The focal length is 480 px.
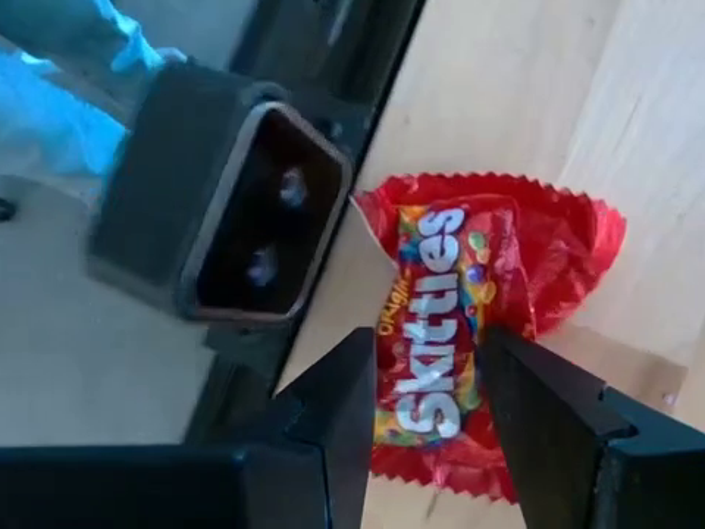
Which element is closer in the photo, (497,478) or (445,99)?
(497,478)

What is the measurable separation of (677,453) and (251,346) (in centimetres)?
11.1

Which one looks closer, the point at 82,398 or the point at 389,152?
the point at 389,152

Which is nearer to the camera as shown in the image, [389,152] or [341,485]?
[341,485]

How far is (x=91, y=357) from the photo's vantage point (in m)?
0.782

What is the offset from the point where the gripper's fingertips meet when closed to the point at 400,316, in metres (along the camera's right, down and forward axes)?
(-0.009, -0.006, 0.004)

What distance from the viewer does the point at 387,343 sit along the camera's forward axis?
0.112 meters

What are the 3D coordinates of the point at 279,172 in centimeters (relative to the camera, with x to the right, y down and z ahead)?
(-1.5, -1.9, 10.0)

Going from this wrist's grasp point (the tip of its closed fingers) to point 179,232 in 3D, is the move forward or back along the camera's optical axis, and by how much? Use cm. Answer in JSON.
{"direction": "back", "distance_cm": 2.1}

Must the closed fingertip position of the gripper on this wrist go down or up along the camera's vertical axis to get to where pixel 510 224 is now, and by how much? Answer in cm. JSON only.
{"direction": "up", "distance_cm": 2.8}

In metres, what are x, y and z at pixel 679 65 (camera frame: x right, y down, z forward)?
(0.083, -0.051, 0.113)

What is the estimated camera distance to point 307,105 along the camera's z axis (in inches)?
5.47

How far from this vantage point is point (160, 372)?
0.717 m

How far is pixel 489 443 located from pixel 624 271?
5.4 cm

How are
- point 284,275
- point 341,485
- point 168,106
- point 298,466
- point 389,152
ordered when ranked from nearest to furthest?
point 298,466
point 341,485
point 168,106
point 284,275
point 389,152

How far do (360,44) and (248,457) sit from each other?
13.0 centimetres

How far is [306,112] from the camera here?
0.139m

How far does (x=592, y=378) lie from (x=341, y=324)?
71 millimetres

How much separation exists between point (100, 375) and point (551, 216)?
80.9 cm

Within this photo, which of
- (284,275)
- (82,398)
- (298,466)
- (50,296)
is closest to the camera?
(298,466)

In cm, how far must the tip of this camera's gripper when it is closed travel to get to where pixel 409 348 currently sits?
0.7

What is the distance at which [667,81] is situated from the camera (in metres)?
0.113

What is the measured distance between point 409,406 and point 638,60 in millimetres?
105

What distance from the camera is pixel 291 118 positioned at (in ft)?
0.316

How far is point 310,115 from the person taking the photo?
138mm

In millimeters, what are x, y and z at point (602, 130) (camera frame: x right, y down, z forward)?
(65, -35, 117)

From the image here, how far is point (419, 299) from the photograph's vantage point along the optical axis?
110mm
